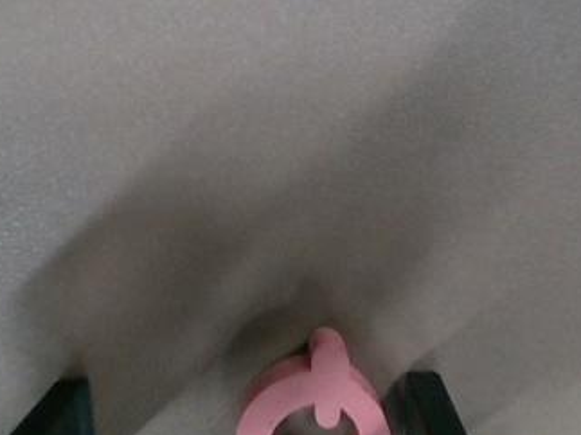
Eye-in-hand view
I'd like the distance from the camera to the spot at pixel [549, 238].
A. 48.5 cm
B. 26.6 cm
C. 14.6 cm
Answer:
C
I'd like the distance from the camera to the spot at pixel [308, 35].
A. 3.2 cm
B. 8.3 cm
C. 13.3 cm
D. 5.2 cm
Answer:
C
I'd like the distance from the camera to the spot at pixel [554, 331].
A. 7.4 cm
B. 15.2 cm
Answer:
B
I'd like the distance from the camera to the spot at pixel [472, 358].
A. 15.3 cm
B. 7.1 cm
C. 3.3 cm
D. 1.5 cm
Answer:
A
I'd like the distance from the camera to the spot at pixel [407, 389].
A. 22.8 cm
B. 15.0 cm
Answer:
B
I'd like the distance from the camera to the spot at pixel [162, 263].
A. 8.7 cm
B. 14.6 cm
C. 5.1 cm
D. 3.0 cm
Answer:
B
